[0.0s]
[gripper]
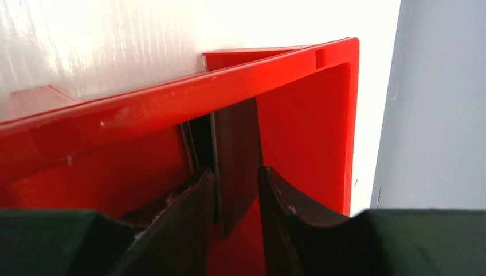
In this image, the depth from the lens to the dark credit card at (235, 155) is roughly 15.4 cm.
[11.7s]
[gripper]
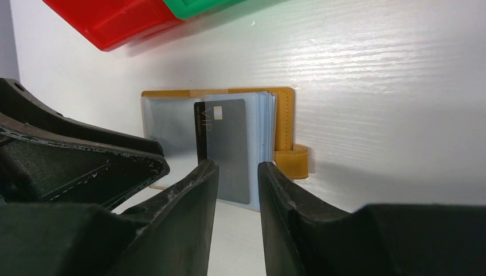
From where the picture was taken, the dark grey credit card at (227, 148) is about 21.0 cm away.
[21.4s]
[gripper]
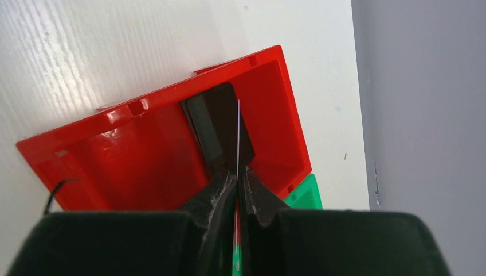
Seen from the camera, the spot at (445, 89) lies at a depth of 37.9 cm.
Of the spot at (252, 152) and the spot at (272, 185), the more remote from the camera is the spot at (252, 152).
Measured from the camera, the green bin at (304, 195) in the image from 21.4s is 23.3 cm away.
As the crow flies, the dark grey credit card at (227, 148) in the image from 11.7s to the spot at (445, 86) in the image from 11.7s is 15.0 cm.
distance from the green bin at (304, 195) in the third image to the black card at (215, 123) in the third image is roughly 10.8 cm
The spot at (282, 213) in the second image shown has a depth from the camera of 7.3 cm.
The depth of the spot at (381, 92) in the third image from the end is 35.3 cm.
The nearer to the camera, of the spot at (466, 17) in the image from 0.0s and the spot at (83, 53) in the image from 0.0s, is the spot at (83, 53) in the image from 0.0s.
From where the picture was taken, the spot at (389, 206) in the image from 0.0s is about 44.2 cm away.
